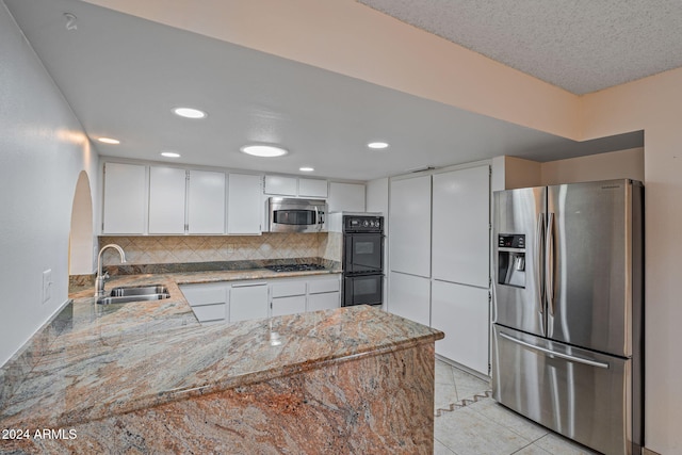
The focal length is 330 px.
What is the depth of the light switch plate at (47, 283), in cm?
152.5
